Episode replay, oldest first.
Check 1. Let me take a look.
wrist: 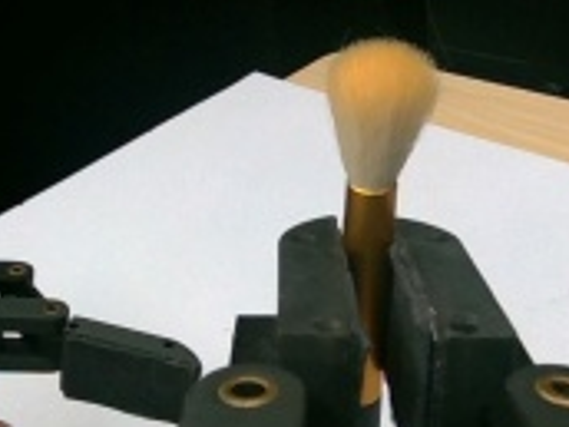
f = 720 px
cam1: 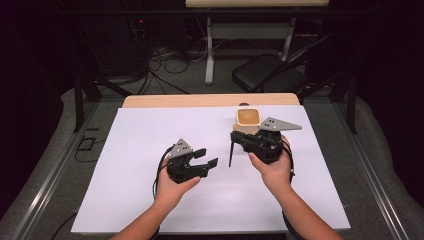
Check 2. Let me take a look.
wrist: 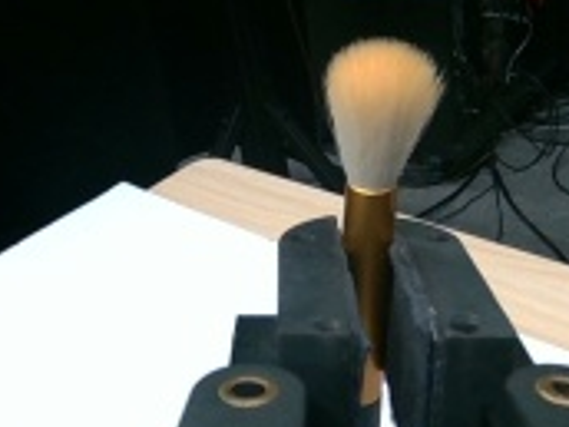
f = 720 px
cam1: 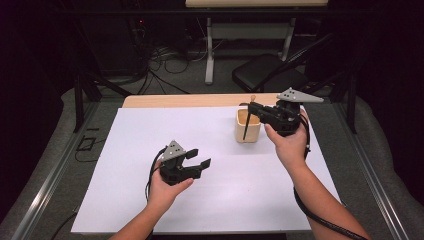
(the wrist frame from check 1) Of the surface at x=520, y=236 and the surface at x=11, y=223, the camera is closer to the surface at x=520, y=236.
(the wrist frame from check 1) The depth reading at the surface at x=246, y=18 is 156.6 centimetres.
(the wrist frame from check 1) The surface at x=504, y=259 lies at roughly 39.1 centimetres from the camera.
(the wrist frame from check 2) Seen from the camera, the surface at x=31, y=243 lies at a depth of 62.8 centimetres.
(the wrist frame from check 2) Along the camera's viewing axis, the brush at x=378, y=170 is 9.6 centimetres out.
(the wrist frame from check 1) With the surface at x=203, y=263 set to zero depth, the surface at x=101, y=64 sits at 87.1 centimetres.
